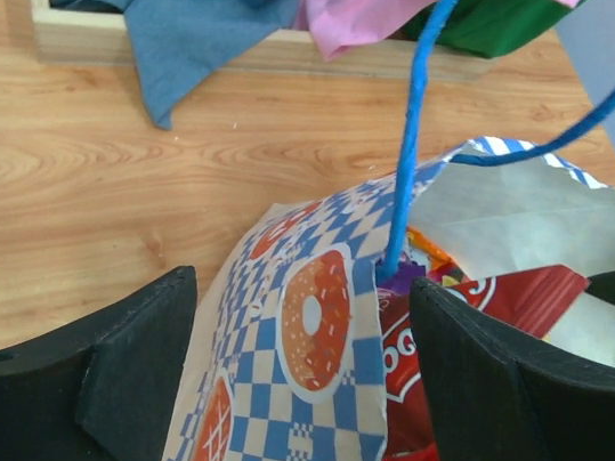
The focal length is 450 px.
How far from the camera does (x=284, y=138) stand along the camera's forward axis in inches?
18.99

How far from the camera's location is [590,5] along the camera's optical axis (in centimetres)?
81.9

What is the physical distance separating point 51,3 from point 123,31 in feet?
0.262

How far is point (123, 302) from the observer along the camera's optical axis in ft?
0.358

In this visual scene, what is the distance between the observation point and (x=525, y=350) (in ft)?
0.277

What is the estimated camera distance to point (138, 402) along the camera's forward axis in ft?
0.325

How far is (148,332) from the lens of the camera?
104mm

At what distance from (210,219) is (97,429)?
34.2cm

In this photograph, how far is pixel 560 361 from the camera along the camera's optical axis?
0.079 meters

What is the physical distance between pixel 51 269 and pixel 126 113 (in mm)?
161

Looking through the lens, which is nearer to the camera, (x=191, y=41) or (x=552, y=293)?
(x=552, y=293)

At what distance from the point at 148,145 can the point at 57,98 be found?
0.088 meters

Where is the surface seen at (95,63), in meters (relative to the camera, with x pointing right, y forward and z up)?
(-0.202, 0.416, 0.159)

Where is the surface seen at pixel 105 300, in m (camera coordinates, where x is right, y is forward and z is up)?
(-0.161, 0.353, -0.056)

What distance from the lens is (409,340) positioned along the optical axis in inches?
7.35

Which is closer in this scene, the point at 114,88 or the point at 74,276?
the point at 74,276

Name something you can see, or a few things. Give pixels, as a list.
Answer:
- blue cord handle (415, 119)

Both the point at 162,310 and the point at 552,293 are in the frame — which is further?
the point at 552,293
